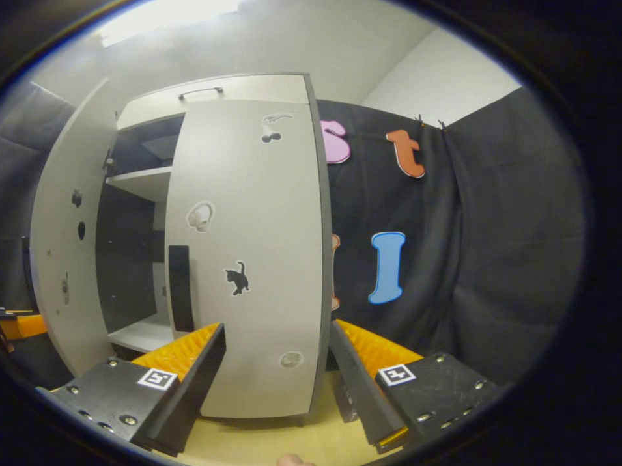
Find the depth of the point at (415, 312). 78.8 centimetres.
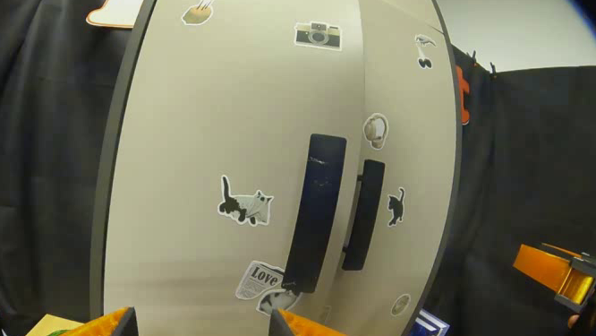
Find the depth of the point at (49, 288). 46.1 centimetres.
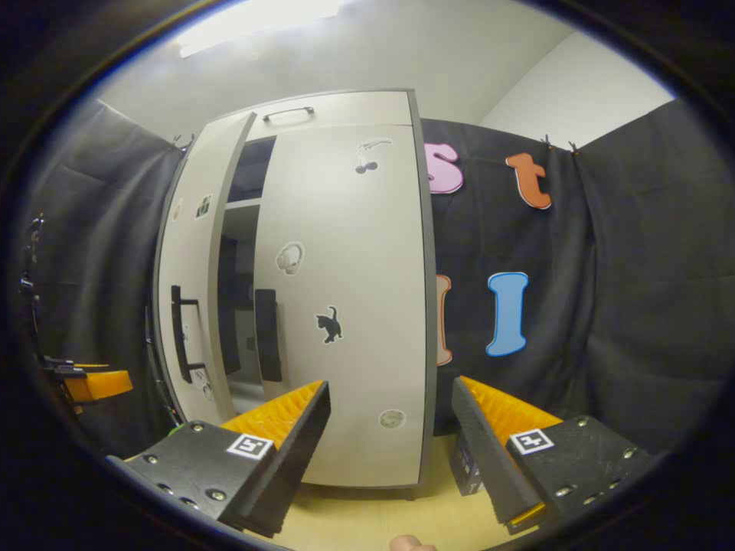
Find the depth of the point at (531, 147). 72.9 centimetres.
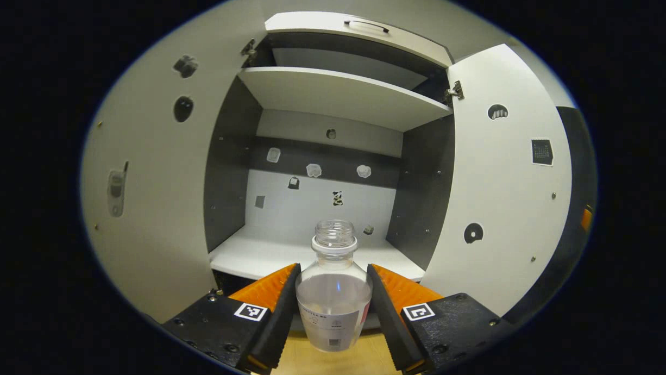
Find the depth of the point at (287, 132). 52.0 centimetres.
